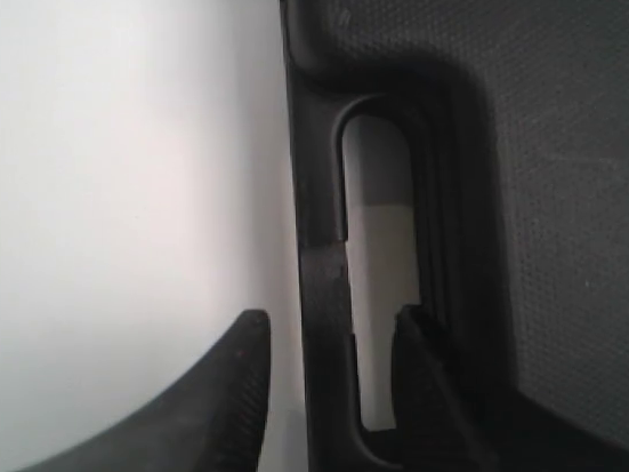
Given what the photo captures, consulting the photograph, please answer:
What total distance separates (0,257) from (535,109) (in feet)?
0.539

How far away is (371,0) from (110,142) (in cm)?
9.8

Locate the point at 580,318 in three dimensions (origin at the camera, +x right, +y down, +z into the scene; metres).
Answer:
(0.064, 0.020, 0.136)

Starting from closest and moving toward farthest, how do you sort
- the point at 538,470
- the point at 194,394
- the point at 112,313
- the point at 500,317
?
1. the point at 538,470
2. the point at 194,394
3. the point at 500,317
4. the point at 112,313

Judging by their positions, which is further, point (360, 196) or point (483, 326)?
point (360, 196)

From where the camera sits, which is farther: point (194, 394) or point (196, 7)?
point (196, 7)

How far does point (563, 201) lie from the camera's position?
0.137m

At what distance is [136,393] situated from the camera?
0.182 metres

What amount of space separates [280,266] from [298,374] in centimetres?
3.5

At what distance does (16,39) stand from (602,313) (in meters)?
0.192

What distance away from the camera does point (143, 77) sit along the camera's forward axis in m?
0.186

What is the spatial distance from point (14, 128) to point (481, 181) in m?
0.146

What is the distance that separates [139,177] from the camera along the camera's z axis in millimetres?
185

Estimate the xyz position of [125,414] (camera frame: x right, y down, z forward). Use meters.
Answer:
(-0.060, 0.056, 0.182)

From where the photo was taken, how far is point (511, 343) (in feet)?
0.444

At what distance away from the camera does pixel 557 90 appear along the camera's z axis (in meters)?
0.138

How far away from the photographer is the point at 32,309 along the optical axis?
182 mm

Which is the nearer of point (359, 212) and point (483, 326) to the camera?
point (483, 326)

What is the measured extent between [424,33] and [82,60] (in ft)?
0.374

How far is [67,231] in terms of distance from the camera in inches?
7.21

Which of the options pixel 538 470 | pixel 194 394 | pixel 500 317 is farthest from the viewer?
pixel 500 317

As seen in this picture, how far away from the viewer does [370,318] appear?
0.188m

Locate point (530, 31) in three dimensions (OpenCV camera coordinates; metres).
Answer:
(0.053, -0.051, 0.138)
